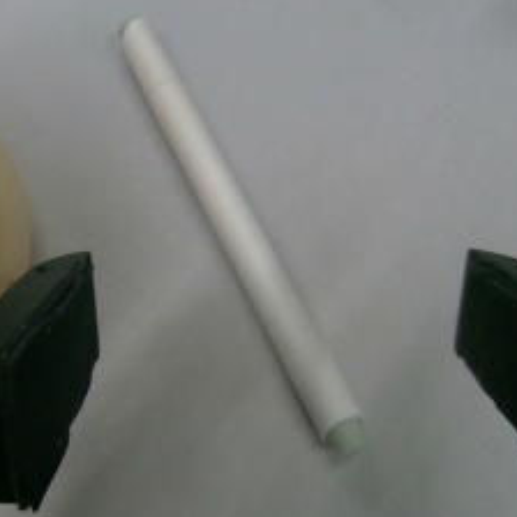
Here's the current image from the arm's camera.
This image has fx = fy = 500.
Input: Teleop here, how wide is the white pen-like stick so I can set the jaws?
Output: 11 mm
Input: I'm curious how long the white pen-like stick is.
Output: 145 mm
